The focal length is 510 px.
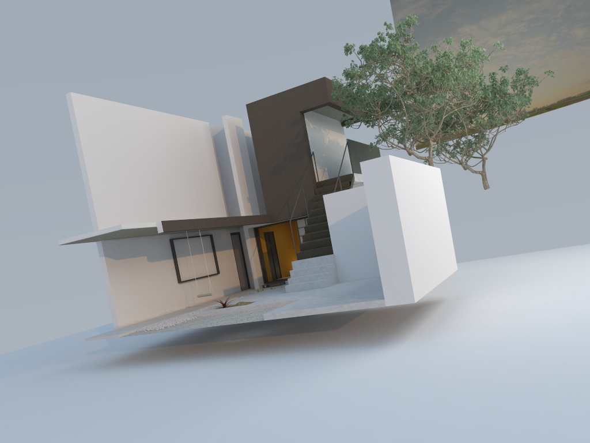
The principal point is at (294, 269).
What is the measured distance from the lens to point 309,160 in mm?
15243

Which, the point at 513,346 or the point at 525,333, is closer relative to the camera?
the point at 513,346

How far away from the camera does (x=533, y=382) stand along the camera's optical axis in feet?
17.6

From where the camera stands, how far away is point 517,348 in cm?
673

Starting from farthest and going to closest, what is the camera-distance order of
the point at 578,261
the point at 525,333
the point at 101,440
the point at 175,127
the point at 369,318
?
the point at 175,127 > the point at 578,261 > the point at 369,318 > the point at 525,333 > the point at 101,440

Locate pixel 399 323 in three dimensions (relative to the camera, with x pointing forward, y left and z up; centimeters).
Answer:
(996, -205, -106)

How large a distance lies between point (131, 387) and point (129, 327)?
3.67 meters

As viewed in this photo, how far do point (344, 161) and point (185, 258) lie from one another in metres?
6.77

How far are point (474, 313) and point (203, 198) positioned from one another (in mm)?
9694

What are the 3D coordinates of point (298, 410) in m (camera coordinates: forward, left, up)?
(5.88, -0.04, -1.63)

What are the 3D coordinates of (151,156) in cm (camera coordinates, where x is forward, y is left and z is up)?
(1441, 406, 321)

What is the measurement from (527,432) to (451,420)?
72 cm

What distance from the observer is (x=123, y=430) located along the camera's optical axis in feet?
21.0

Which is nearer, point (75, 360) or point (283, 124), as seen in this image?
point (75, 360)

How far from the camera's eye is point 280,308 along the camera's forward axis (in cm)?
976

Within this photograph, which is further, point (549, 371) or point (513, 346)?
point (513, 346)

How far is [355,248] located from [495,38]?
1601cm

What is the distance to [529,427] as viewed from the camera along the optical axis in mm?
4310

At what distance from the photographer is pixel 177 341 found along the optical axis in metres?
13.4

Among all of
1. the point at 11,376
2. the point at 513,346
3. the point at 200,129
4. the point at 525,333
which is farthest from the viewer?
the point at 200,129

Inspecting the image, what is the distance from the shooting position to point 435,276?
9594 millimetres

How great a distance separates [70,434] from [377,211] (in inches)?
215

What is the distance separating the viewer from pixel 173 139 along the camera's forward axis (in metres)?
15.4
